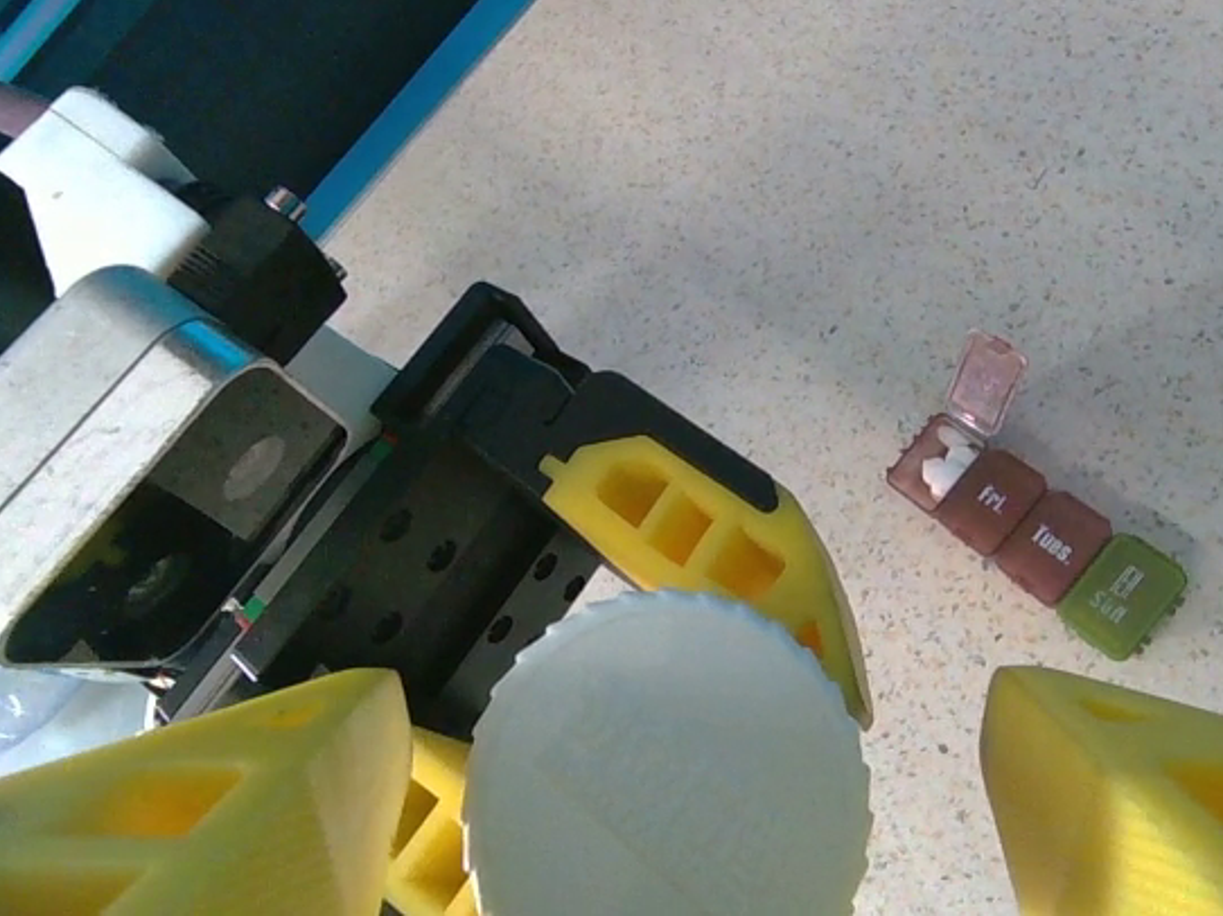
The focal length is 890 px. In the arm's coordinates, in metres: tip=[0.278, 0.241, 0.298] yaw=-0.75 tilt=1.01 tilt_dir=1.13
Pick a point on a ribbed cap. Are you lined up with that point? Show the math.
Ribbed cap: pixel (666, 768)
Going straight down, the gripper lands at: (693, 711)
Error right in the picture: about -0.001 m
Error up in the picture: about -0.006 m
Picture right, in the arm's axes = (cos(yaw), sin(yaw)) = (cos(-0.75), sin(-0.75)) = (0.732, -0.682)
Picture up, in the arm's axes = (-sin(yaw), cos(yaw)) = (0.682, 0.732)
Move = error right * picture right + error up * picture up = -0.001 * (0.732, -0.682) + (-0.006) * (0.682, 0.732) = (-0.005, -0.004) m
New position = tip + move = (0.278, 0.241) + (-0.005, -0.004) = (0.273, 0.237) m
Length of the move = sqrt((-0.005)^2 + (-0.004)^2) = 0.006 m
Lined up (within 0.02 m)? 0.006 < 0.02, so yes
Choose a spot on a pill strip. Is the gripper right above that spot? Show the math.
Pill strip: pixel (1039, 517)
Going straight down, the gripper lands at: (693, 711)
Error right in the picture: about 0.021 m
Error up in the picture: about 0.098 m
Picture right, in the arm's axes = (cos(yaw), sin(yaw)) = (cos(-0.75), sin(-0.75)) = (0.732, -0.682)
Picture up, in the arm's axes = (-sin(yaw), cos(yaw)) = (0.682, 0.732)
Move = error right * picture right + error up * picture up = 0.021 * (0.732, -0.682) + 0.098 * (0.682, 0.732) = (0.082, 0.057) m
New position = tip + move = (0.278, 0.241) + (0.082, 0.057) = (0.360, 0.298) m
Length of the move = sqrt(0.082^2 + 0.057^2) = 0.100 m
Lined up (within 0.02 m)? 0.100 >= 0.02, so no
